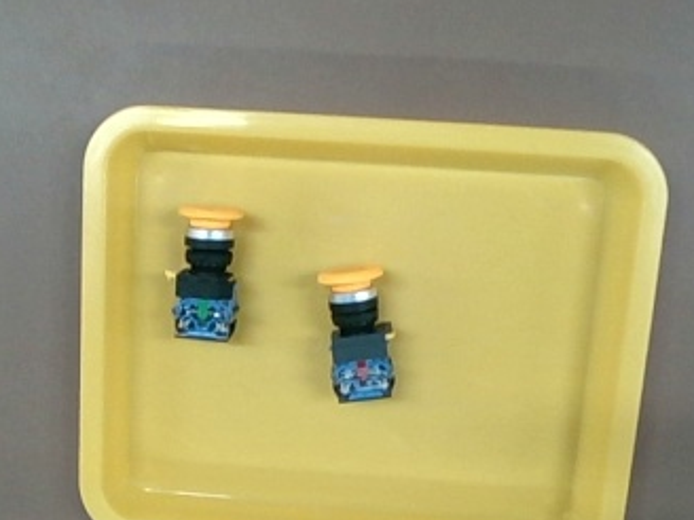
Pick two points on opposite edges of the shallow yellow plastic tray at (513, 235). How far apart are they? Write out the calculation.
True span ≈ 33.0 cm
Edges: (84, 324), (644, 357)
Apparent span = √((644 − 84)² + (357 − 324)²) = 561 px
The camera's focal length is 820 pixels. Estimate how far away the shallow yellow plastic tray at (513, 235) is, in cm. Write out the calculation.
Distance = focal length × true span ÷ apparent span = 820 × 33.0 ÷ 561 = 48.2 cm
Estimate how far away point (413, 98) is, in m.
0.48
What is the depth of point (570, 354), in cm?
50.2
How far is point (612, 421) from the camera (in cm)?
48.5
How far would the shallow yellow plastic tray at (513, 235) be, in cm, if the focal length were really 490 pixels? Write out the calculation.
Distance = focal length × true span ÷ apparent span = 490 × 33.0 ÷ 561 = 28.8 cm
